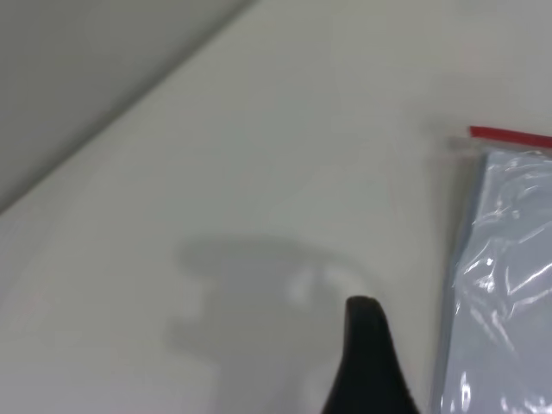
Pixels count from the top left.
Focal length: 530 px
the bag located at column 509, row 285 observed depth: 42.8 cm
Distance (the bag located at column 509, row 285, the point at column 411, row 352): 9.5 cm
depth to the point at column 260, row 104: 44.9 cm
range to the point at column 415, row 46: 45.8 cm
